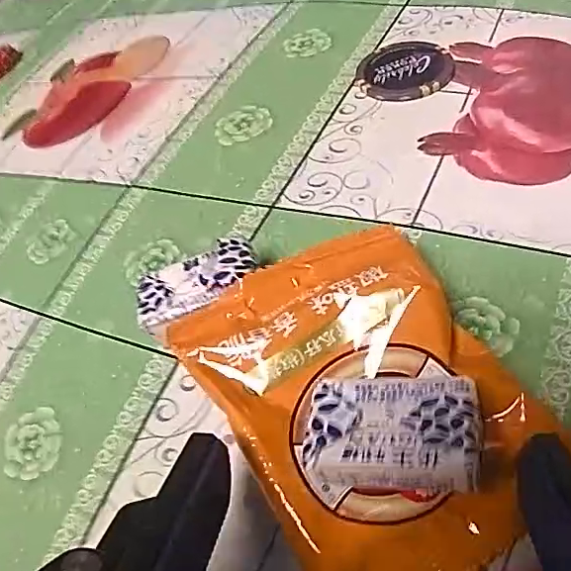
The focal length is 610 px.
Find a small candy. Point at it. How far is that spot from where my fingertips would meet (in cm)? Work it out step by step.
Where the fingertips would meet: pixel (374, 457), depth ≈ 12.9 cm
Small candy: pixel (405, 435), depth ≈ 11.7 cm
Ahead = object depth − fingertip depth = 11.7 − 12.9 = -1.2 cm
Right of the fingertips ≈ 0.6 cm
Down from the fingertips ≈ -0.8 cm
Straight-line distance = √(ahead² + right² + down²) = √((-1.2)² + 0.6² + (-0.8)²) = 1.6 cm
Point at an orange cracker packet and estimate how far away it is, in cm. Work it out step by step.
Pixel: (355, 306)
Opposite edges: (263, 489), (484, 346)
Apparent span = √((484 − 263)² + (489 − 346)²) = 263 px
True span ≈ 5.8 cm
Distance = focal length × true span / apparent span = 610 × 5.8 / 263 = 13.5 cm
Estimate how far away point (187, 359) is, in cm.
13.7
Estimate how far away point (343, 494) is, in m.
0.118
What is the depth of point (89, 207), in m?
0.208
